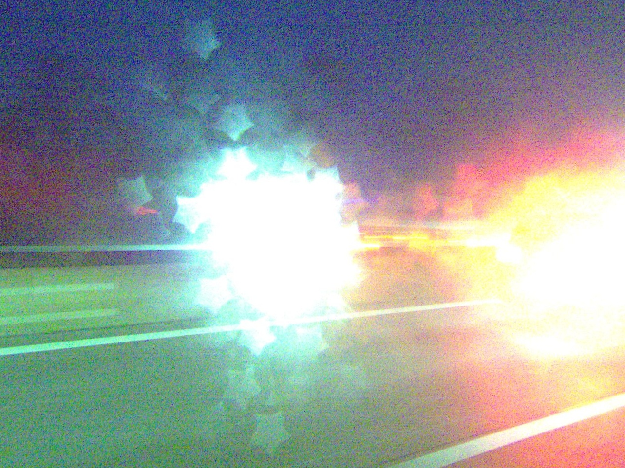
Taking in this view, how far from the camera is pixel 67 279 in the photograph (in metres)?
6.30

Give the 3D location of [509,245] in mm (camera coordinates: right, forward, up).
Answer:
(2166, 5363, -117)

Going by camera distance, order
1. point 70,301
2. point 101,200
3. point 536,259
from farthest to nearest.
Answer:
point 101,200 → point 70,301 → point 536,259

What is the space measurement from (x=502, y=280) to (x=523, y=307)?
0.33 meters

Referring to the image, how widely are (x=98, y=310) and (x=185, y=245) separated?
374cm

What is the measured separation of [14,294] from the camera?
5.98 meters

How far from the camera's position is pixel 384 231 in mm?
26302

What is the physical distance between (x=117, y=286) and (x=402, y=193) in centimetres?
2205

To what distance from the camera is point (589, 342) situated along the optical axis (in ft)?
19.5

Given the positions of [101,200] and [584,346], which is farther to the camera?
[101,200]

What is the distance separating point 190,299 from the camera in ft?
23.4

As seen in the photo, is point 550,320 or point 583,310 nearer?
point 550,320

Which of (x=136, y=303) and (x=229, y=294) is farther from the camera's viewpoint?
(x=229, y=294)

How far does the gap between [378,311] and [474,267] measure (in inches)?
108

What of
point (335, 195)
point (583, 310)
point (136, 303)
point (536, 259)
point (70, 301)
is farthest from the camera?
point (335, 195)

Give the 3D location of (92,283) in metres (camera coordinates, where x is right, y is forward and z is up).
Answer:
(-3.02, 6.49, -0.66)

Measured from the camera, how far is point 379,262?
9156mm

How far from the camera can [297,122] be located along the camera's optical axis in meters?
68.1

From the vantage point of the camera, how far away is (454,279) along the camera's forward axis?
5.69 metres

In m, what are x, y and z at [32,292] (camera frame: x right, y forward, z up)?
(-3.62, 6.10, -0.73)

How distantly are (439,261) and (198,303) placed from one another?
355cm

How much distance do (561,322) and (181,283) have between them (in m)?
5.01

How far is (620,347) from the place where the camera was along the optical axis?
19.5 feet
